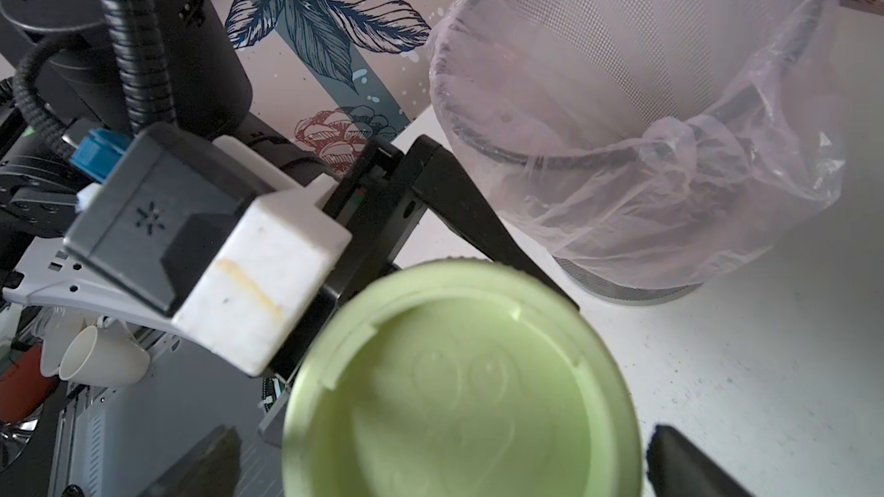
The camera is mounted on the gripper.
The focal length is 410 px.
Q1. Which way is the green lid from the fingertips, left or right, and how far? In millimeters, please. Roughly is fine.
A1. 4mm to the right

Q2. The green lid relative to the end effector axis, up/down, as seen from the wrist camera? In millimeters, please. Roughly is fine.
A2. 2mm up

